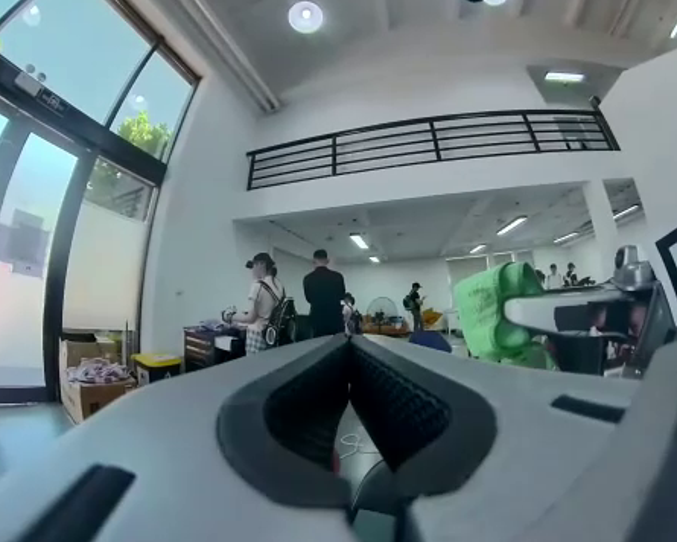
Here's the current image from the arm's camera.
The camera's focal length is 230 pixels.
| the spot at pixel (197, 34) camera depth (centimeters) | 188.8 |
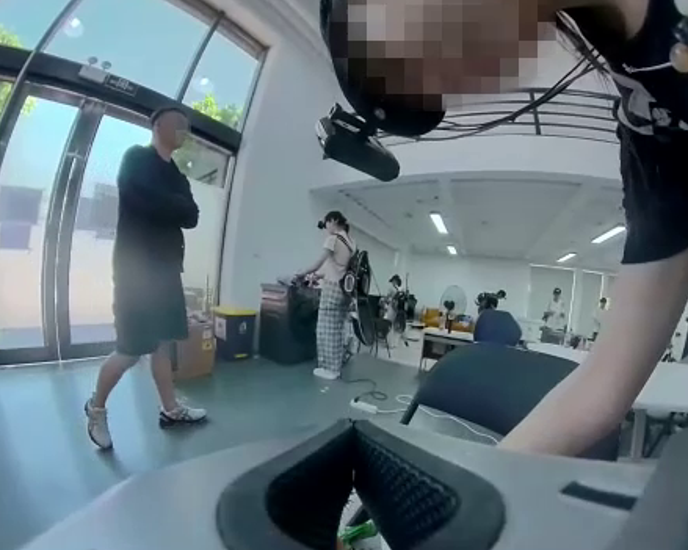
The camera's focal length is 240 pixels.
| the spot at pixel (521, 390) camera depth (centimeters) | 36.0 |
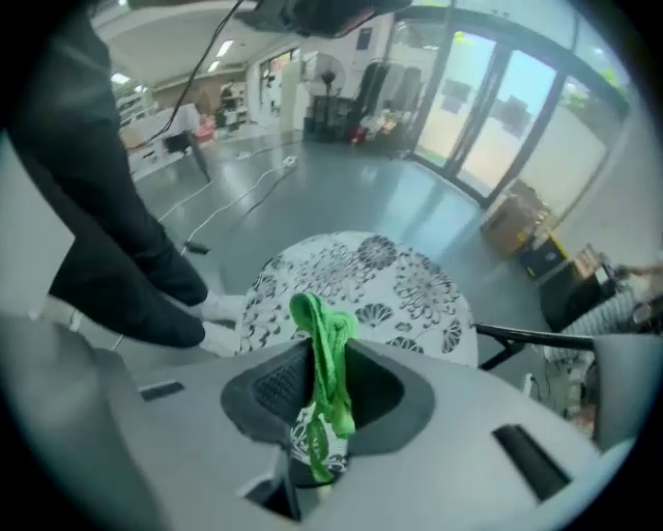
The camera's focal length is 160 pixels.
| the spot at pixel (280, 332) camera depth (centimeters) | 19.4 |
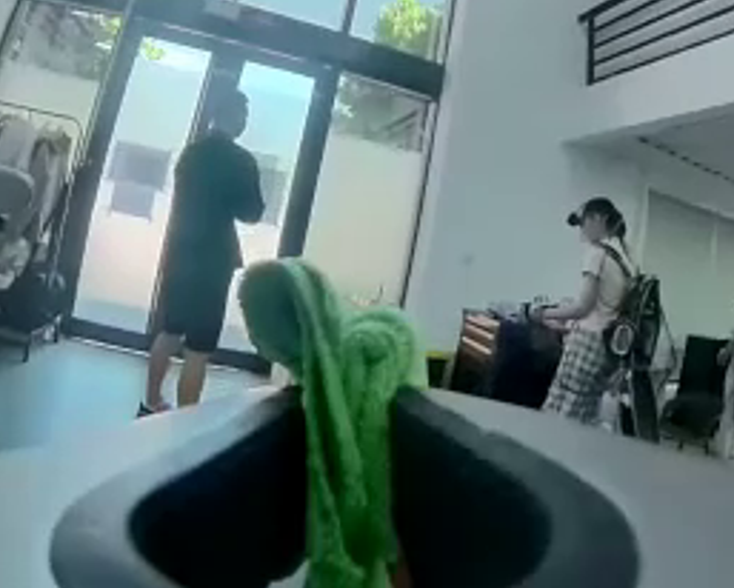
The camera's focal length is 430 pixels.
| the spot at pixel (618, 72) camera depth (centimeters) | 290.6 |
